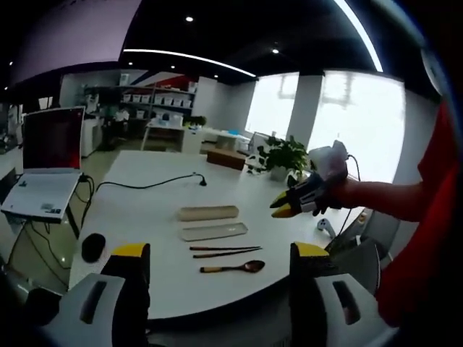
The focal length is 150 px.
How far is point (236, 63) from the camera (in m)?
3.946
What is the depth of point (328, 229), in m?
0.574
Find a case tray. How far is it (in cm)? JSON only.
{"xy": [209, 212], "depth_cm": 56.8}
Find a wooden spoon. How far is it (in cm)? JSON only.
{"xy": [235, 268], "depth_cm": 36.1}
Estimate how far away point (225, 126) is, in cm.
600.4
